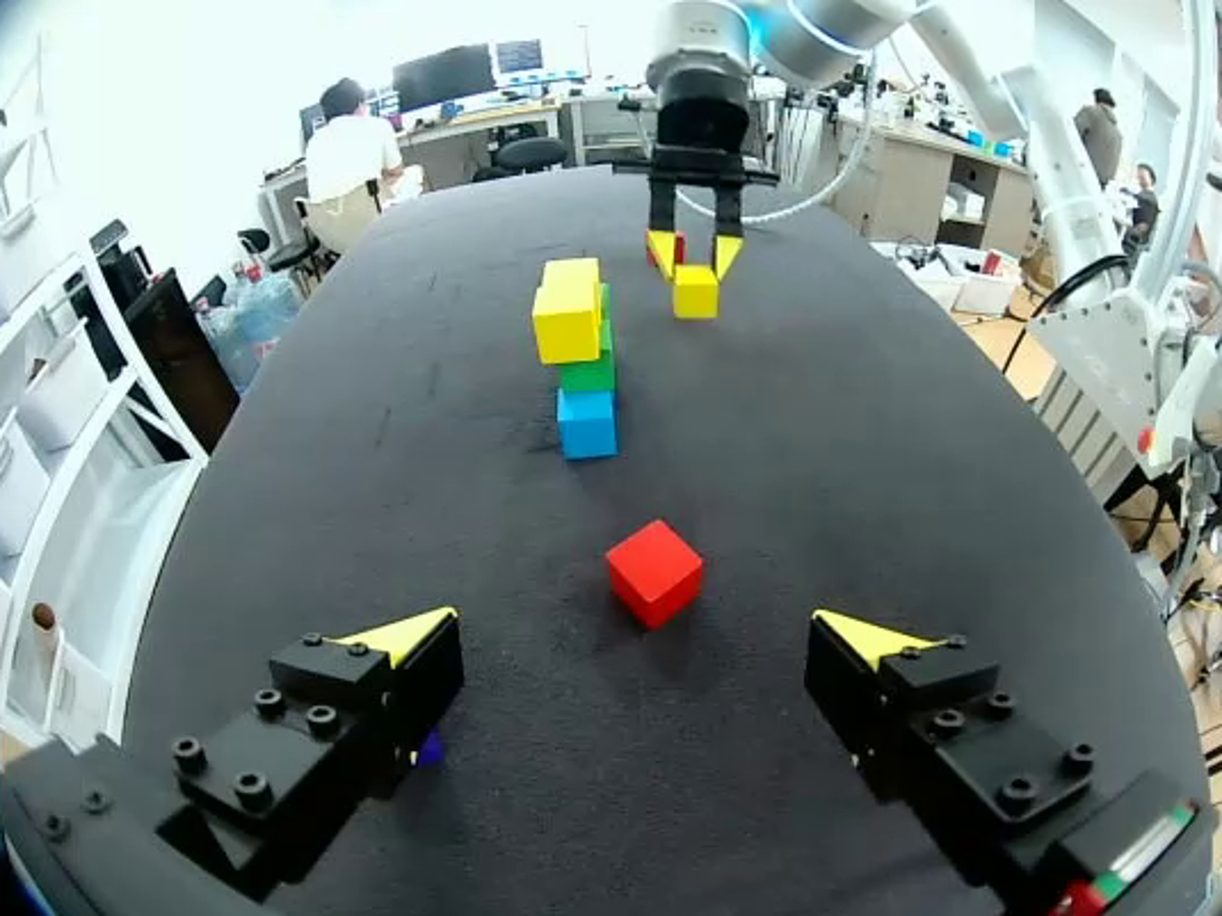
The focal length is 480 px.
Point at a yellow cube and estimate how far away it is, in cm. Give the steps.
Position in the image: (567, 334)
Edges: (565, 286), (565, 362)
Size in pixels = 362 − 286 = 76 px
Actual size ≈ 3.9 cm
Distance = focal length × actual size / size in pixels = 480 × 3.9 / 76 = 24.6 cm
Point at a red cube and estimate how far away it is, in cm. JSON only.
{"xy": [652, 567], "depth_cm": 19.4}
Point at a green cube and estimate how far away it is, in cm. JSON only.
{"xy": [592, 375], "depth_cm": 26.4}
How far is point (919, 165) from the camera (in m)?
1.53
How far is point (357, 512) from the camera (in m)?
0.25
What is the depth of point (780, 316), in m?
0.38
